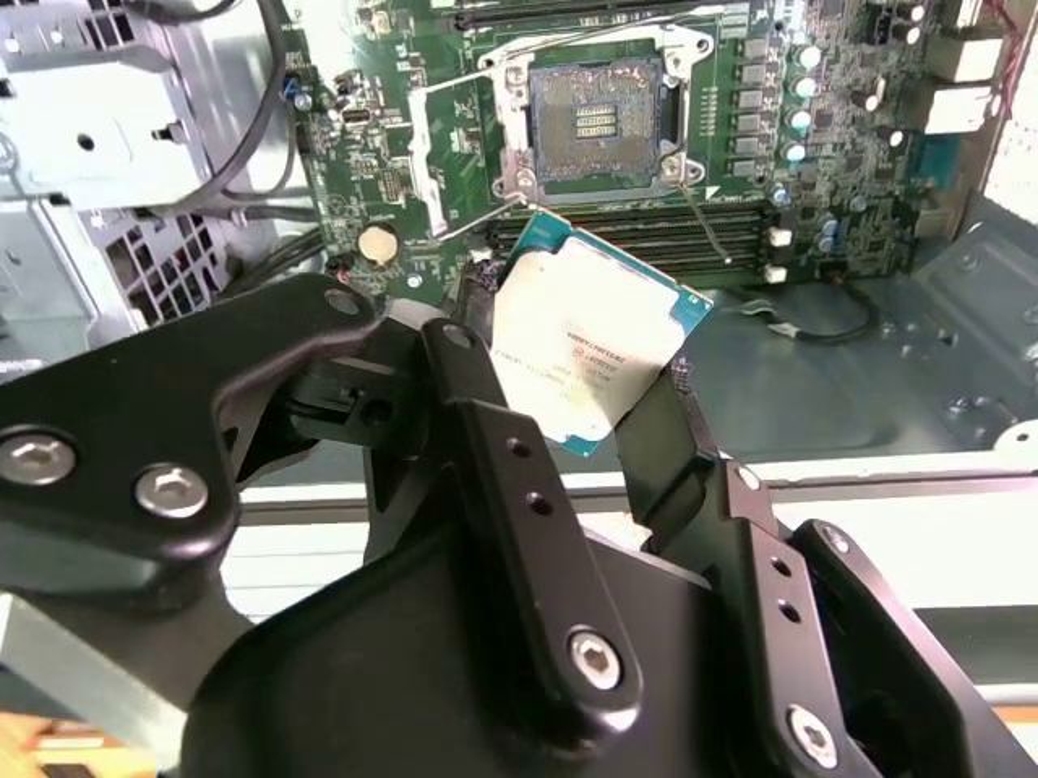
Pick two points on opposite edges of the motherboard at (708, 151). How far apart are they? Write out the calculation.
Actual size ≈ 30.5 cm
Edge pixels: (300, 151), (956, 151)
Apparent size = 956 - 300 = 656 px
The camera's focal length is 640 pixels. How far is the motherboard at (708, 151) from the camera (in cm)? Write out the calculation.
Depth = focal length * actual size / apparent size = 640 * 30.5 / 656 = 29.8 cm
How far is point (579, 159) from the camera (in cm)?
30.5
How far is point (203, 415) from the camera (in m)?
0.073
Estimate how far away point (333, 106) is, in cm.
29.7
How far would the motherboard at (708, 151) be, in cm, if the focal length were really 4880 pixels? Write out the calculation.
Depth = focal length * actual size / apparent size = 4880 * 30.5 / 656 = 226.9 cm
